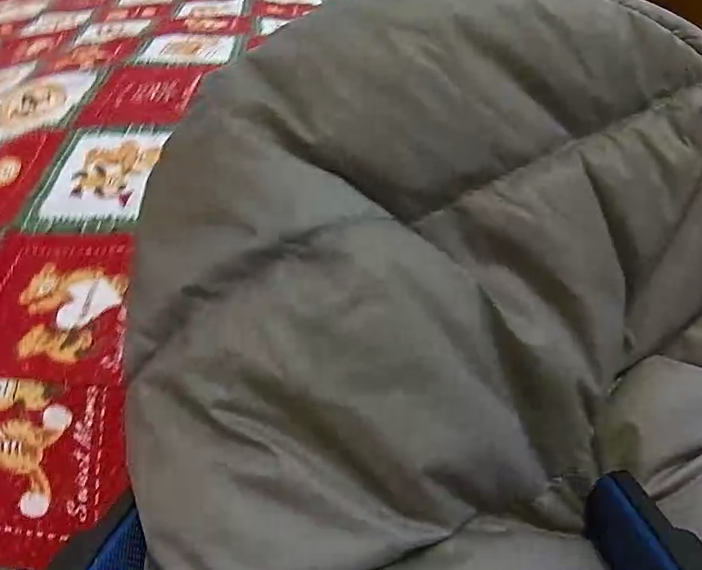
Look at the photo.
What's the depth to the surface at (305, 307)? Roughly is fine.
I'd estimate 9 centimeters.
From where this photo was taken, how far away is the surface at (26, 533)? Roughly is fine.
About 11 centimeters from the camera.
Let me know the depth of the surface at (277, 304). Roughly is fine.
That's 9 centimeters.
